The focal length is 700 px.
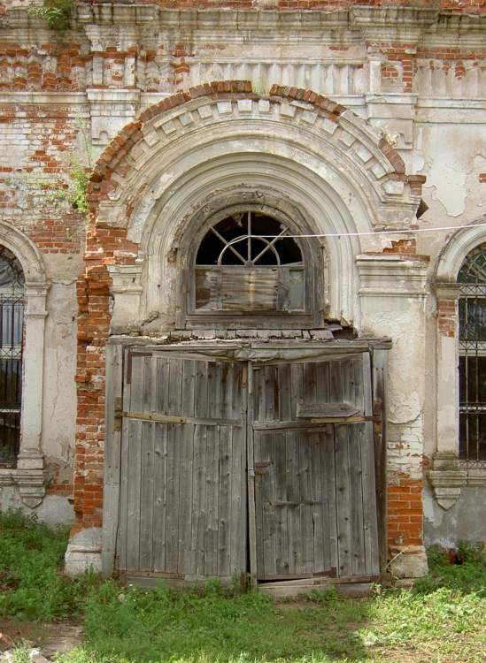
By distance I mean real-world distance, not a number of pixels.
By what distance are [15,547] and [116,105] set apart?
515cm

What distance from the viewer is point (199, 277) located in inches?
296

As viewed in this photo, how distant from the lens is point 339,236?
7.27m

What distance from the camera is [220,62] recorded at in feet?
27.7

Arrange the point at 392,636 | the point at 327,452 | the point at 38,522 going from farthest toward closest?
the point at 38,522 → the point at 327,452 → the point at 392,636

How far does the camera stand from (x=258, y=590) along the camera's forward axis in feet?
21.1

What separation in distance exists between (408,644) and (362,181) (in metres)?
4.26

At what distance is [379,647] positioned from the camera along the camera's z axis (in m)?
5.46

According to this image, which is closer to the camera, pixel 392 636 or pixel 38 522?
pixel 392 636

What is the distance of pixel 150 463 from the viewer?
261 inches

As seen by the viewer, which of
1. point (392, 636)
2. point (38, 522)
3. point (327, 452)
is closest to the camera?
point (392, 636)

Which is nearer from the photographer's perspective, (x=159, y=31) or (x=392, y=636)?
(x=392, y=636)

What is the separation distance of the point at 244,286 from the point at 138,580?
3.11m

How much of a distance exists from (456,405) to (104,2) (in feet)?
20.7

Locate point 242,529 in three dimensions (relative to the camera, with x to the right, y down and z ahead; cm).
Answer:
(-1, 186, 655)

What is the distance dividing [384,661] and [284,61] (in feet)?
21.8

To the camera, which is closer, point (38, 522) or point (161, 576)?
point (161, 576)

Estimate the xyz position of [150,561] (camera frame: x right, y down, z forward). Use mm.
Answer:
(-869, 2155, 6531)

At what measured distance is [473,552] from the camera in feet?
26.4

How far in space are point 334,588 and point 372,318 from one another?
2600mm

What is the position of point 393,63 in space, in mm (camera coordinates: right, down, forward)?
(1808, -3229, 8398)

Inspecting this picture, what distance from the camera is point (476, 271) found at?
28.7ft

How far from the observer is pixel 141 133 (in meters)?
6.93
